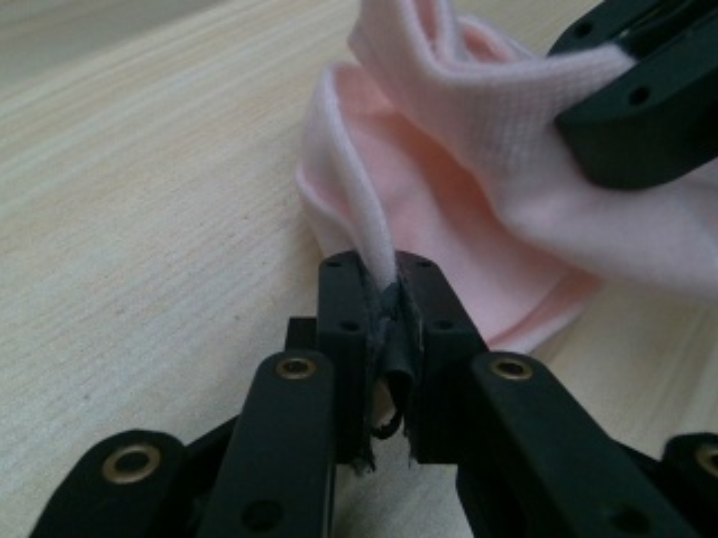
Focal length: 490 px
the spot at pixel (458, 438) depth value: 73 mm
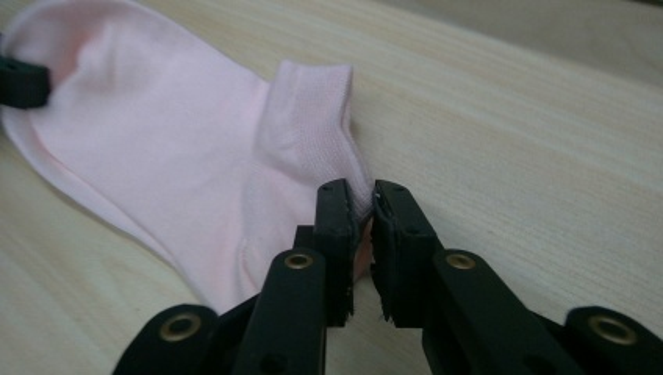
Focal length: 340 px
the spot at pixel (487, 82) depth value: 144 mm
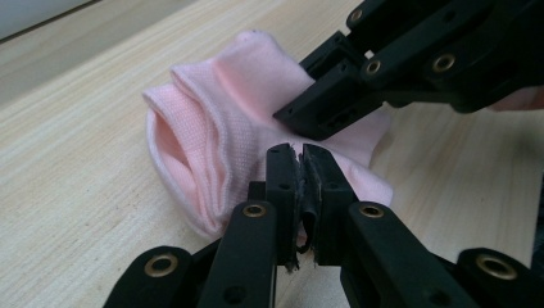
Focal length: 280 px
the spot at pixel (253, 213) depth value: 60 mm
